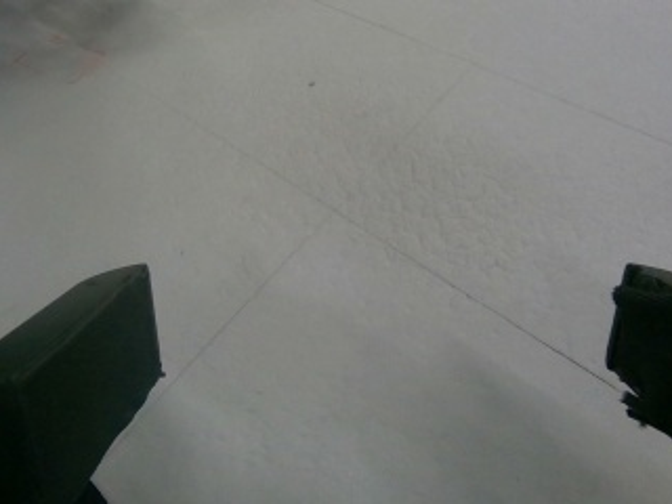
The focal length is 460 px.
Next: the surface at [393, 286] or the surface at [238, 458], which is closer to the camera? surface at [238, 458]
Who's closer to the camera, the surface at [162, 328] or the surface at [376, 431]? surface at [376, 431]
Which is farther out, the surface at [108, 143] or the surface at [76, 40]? surface at [76, 40]
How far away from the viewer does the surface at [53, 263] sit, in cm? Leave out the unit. 16.9
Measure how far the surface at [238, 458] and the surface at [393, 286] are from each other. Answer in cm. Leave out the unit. 7.0
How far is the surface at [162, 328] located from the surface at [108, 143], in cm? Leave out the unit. 9.3
